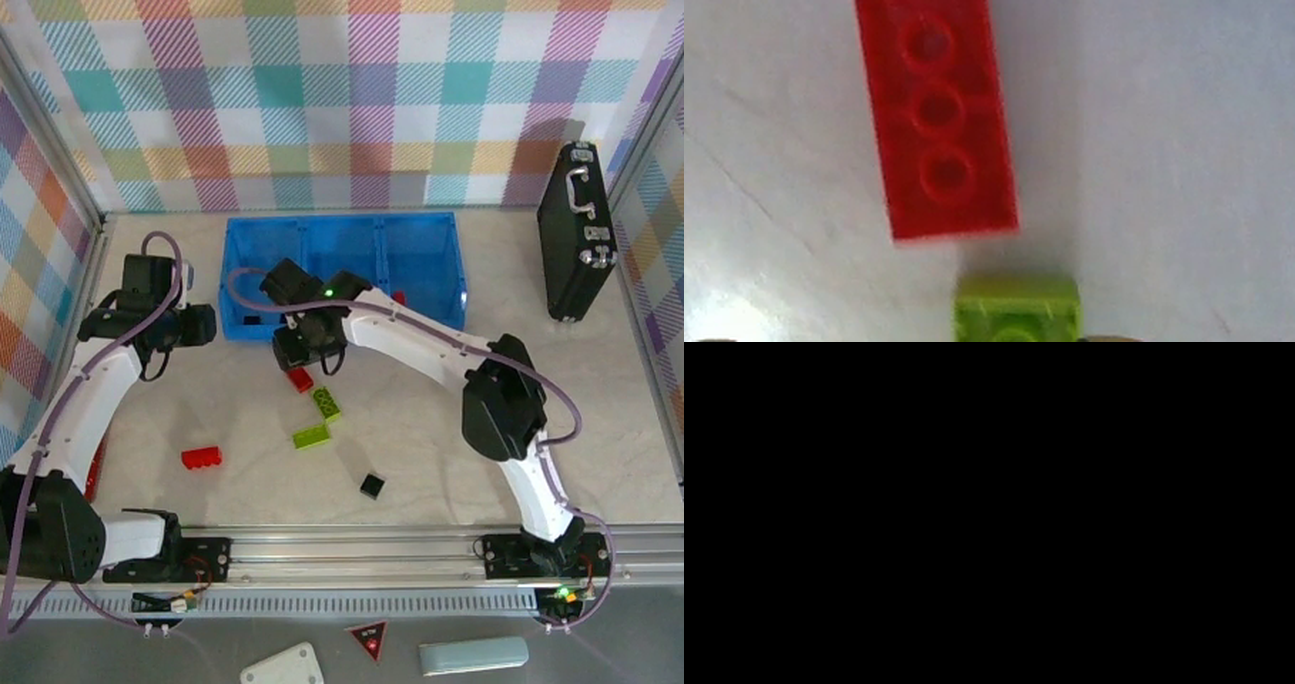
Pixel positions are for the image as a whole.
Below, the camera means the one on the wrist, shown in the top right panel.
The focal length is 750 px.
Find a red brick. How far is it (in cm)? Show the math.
Position in the image: (938, 105)
Endpoints: (873, 118), (1003, 99)
Apparent size = √((1003 − 873)² + (118 − 99)²) = 131 px
True size ≈ 3.2 cm
Distance from the camera = focal length × true size / apparent size = 750 × 3.2 / 131 = 18.3 cm
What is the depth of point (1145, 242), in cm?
19.9
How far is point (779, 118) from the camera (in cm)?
21.1
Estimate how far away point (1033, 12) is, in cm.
19.7
